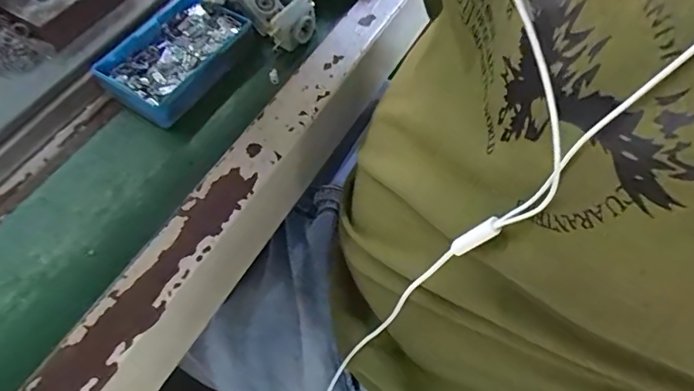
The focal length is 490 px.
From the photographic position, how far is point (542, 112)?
0.169 metres

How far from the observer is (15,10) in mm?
369

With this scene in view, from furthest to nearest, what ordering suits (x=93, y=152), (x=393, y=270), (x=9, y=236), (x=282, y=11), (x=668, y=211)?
1. (x=282, y=11)
2. (x=93, y=152)
3. (x=9, y=236)
4. (x=393, y=270)
5. (x=668, y=211)

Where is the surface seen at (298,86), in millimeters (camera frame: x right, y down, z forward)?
(-39, -88, 398)

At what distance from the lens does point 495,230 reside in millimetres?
199

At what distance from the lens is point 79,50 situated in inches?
14.98

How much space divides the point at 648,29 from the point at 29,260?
1.192 feet

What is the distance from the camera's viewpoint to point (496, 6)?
0.673ft

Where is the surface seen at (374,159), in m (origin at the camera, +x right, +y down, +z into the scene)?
(0.017, -0.023, 0.314)

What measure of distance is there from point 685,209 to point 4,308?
0.369 m

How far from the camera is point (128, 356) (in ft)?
0.983

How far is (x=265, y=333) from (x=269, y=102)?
0.188m

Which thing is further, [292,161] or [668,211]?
[292,161]

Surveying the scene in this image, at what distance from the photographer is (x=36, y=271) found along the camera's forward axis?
1.078ft

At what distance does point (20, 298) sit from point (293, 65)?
262 millimetres

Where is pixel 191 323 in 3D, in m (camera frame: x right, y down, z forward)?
(-0.113, 0.093, 0.359)

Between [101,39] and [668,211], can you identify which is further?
[101,39]

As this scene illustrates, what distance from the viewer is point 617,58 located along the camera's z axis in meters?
0.141

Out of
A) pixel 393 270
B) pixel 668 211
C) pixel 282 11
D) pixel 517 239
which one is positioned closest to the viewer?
pixel 668 211

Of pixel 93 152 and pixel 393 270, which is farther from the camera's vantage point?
pixel 93 152

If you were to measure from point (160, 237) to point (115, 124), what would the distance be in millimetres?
112

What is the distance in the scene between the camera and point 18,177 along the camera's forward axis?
35.6 centimetres

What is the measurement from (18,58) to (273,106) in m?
0.188
